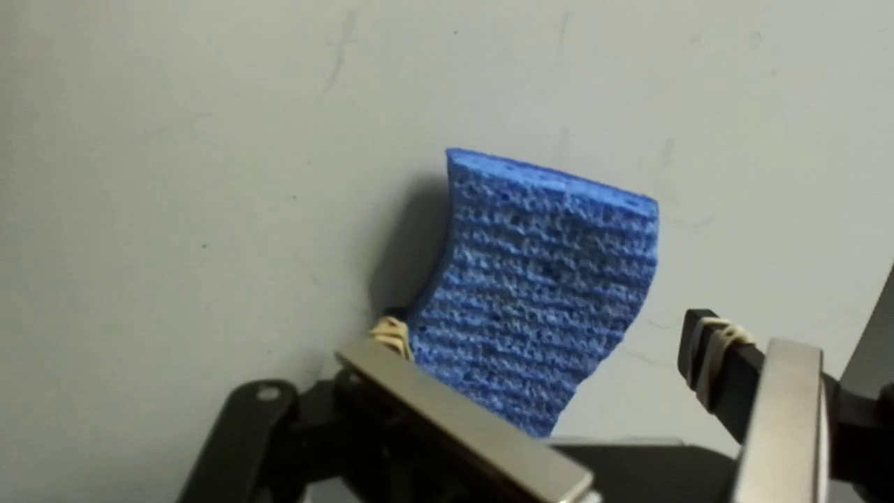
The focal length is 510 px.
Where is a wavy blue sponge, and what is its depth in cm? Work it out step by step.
Location: (522, 311)
Edge pixels: (433, 275), (630, 324)
Apparent span = √((630 − 433)² + (324 − 275)²) = 203 px
Actual span ≈ 6.4 cm
Depth = focal length × actual span ÷ apparent span = 510 × 6.4 ÷ 203 = 16.1 cm
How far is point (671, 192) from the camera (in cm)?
18.0
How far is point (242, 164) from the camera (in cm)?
14.7
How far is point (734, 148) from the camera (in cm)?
18.0
